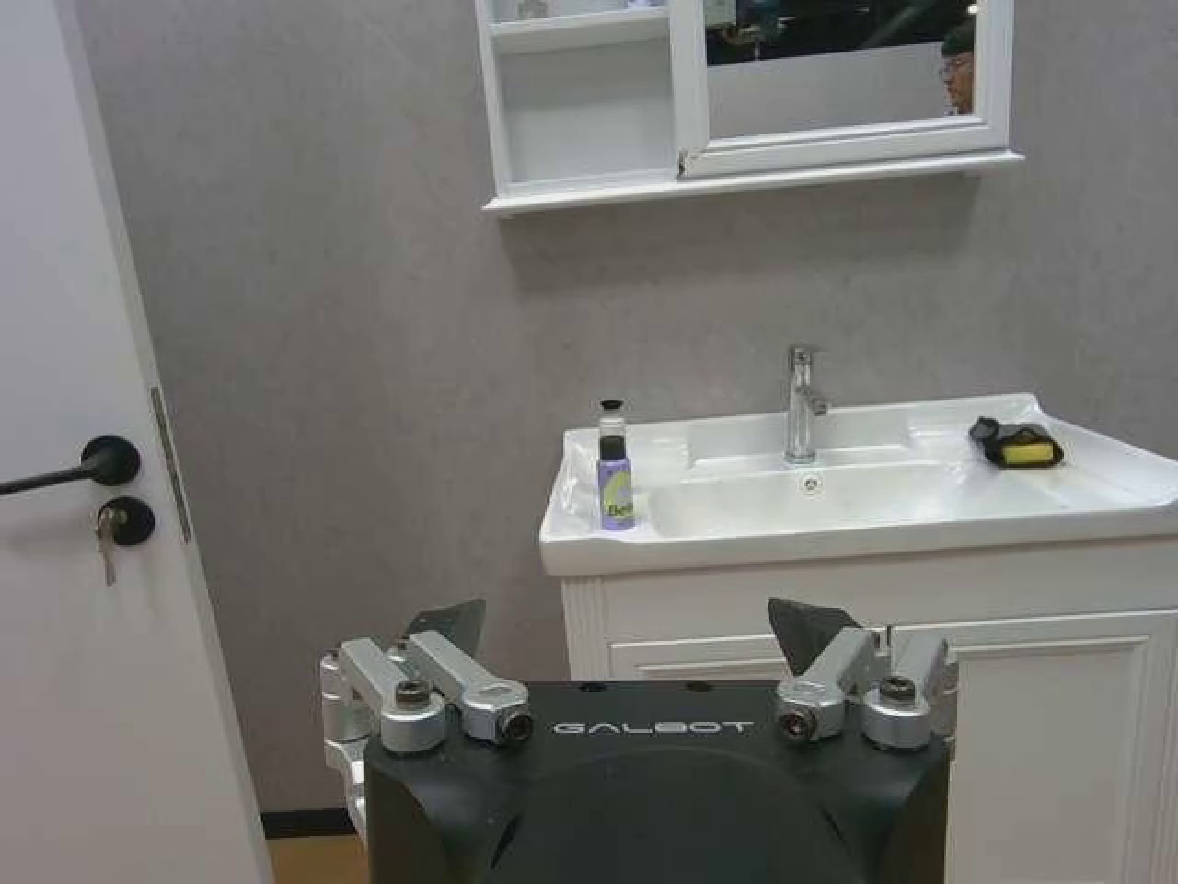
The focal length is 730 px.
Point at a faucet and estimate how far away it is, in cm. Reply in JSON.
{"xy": [807, 404], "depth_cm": 114.7}
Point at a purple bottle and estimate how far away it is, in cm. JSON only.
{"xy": [615, 477], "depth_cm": 92.3}
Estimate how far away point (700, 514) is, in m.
1.14
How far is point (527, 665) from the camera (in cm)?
137.7
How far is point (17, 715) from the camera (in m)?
0.79
